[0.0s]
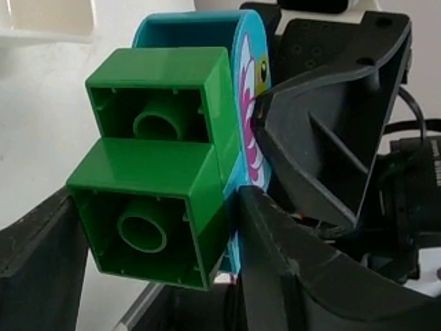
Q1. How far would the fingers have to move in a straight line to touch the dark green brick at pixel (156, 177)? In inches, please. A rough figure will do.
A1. Approx. 1 inch.

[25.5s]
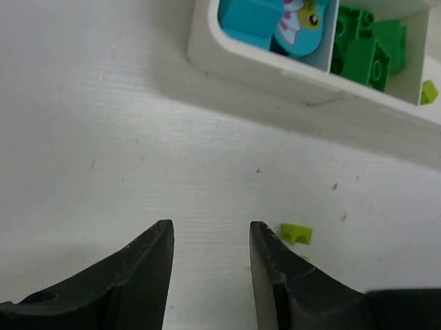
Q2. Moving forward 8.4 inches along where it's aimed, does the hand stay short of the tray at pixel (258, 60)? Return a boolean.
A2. False

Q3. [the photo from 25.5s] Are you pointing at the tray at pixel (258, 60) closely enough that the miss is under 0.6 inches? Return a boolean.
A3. False

